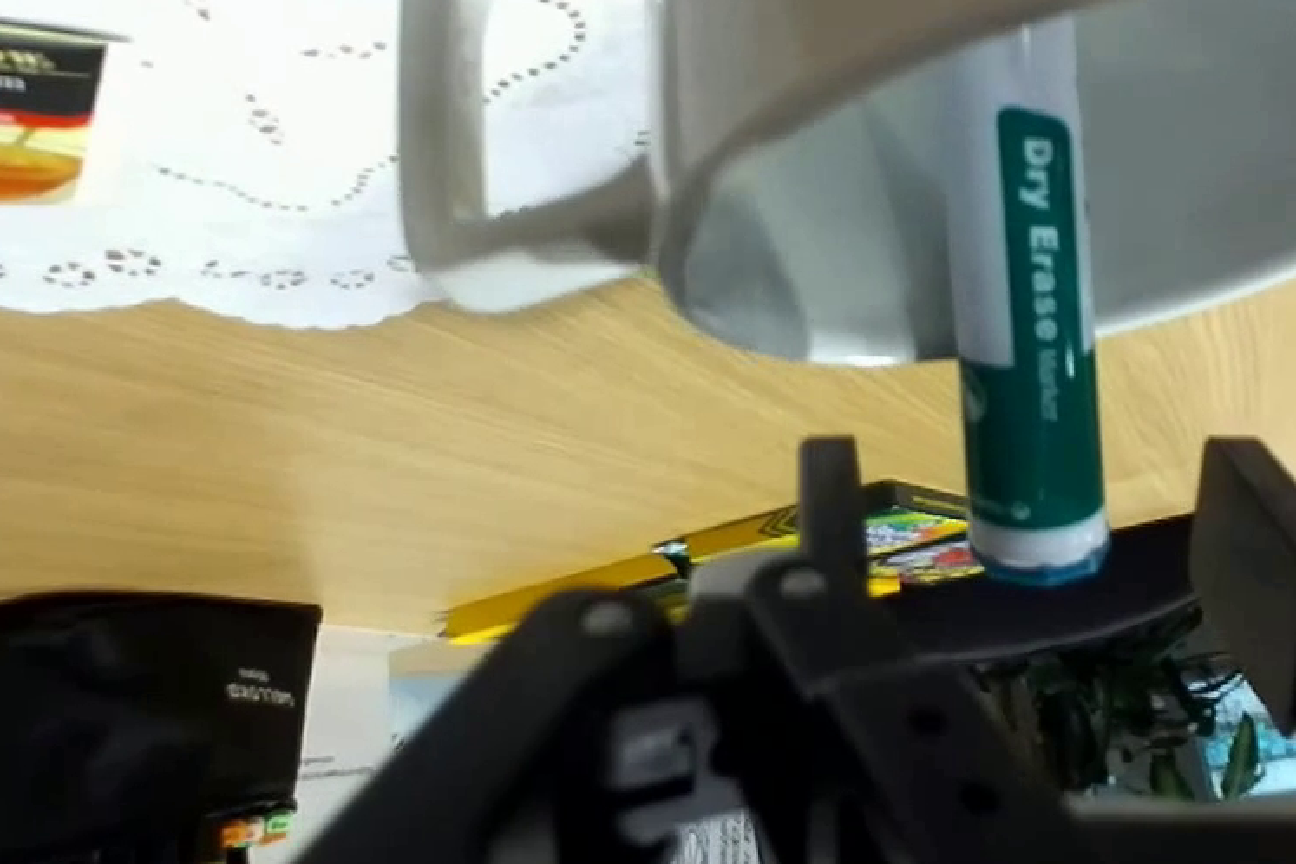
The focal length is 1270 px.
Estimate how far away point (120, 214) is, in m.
0.272
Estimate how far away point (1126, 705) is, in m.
2.375
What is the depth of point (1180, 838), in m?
0.093
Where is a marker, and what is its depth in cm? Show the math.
Location: (1014, 77)
Edge pixels: (955, 308), (1090, 298)
Size in the image = sqrt((1090 - 955)^2 + (308 - 298)^2) = 135 px
Physical size ≈ 1.6 cm
Depth = focal length * physical size / size in the image = 1270 * 1.6 / 135 = 15.1 cm
